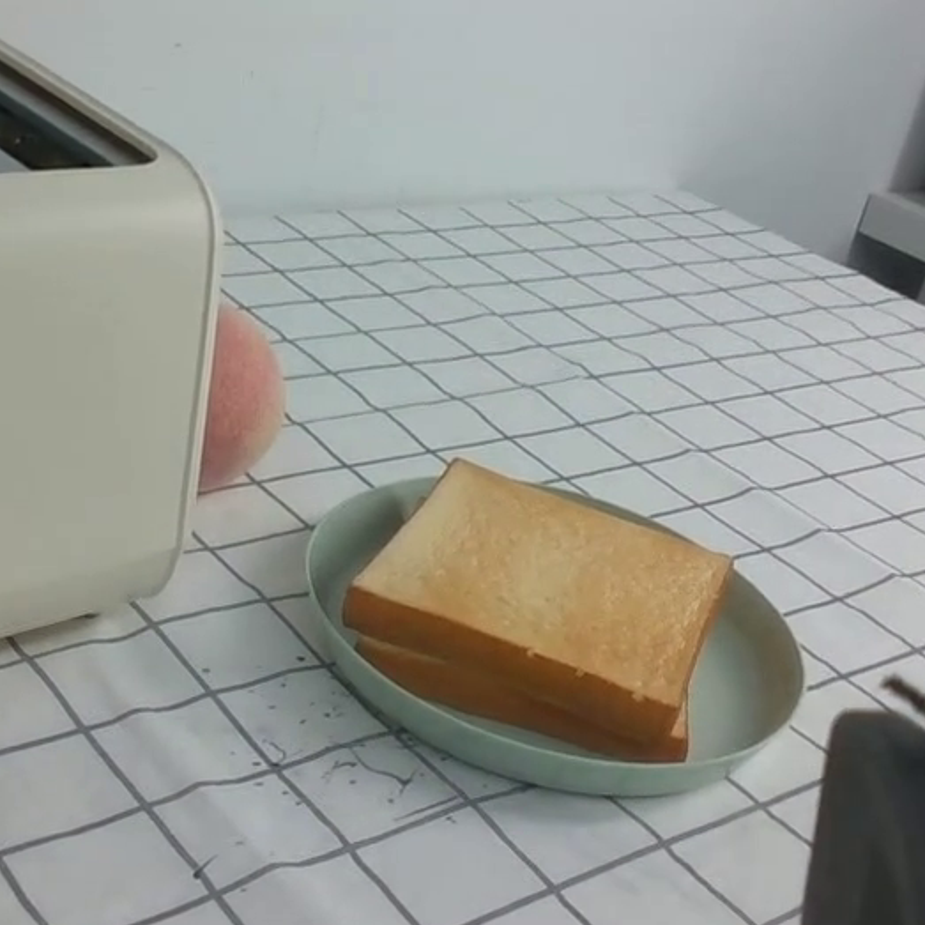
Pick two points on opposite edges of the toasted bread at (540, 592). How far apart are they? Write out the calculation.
Physical span ≈ 11.0 cm
Edge pixels: (396, 534), (696, 656)
Apparent span = √((696 - 396)² + (656 - 534)²) = 324 px
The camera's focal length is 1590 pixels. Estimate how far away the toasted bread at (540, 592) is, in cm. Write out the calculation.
Depth = focal length · physical span / apparent span = 1590 · 11.0 / 324 = 54.0 cm
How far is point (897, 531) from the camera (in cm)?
76.2
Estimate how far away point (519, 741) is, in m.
0.524
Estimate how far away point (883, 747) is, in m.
0.107
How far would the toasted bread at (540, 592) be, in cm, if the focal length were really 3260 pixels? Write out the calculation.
Depth = focal length · physical span / apparent span = 3260 · 11.0 / 324 = 110.7 cm
